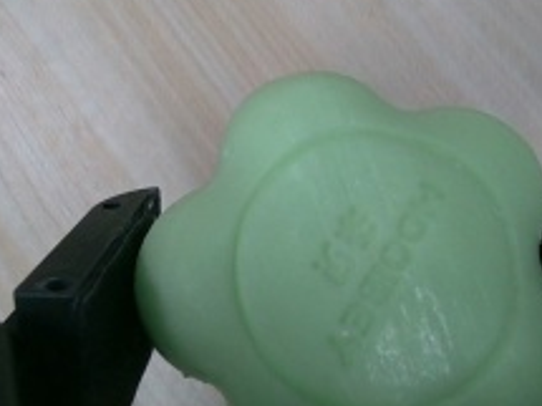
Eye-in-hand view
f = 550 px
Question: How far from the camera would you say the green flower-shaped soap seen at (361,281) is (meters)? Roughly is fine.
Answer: roughly 0.07 m

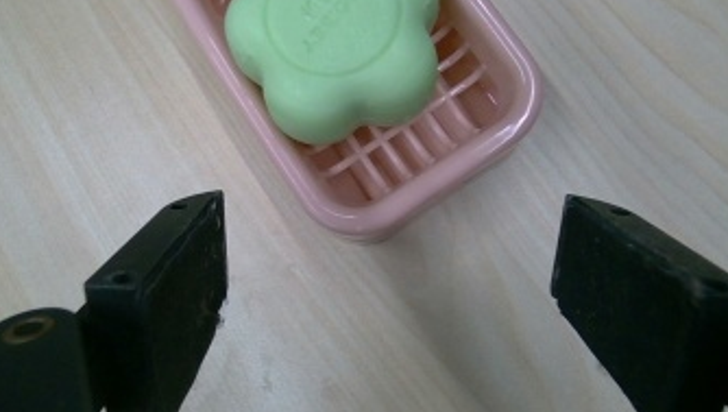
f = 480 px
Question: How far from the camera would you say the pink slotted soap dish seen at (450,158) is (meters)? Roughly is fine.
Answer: roughly 0.15 m

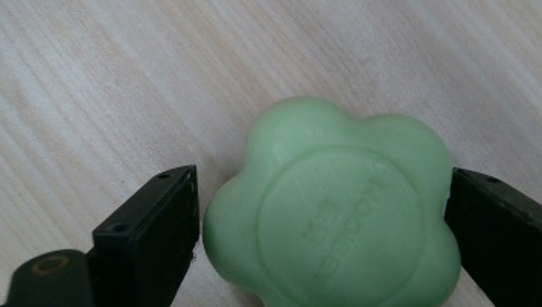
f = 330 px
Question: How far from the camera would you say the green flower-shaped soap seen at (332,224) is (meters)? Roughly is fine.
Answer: roughly 0.07 m

